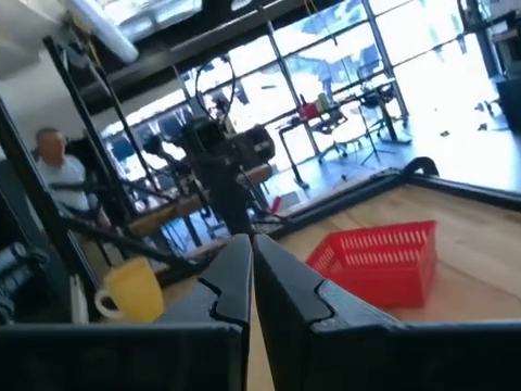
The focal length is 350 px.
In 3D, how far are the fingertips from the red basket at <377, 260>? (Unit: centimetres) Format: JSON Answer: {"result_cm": 43.6}
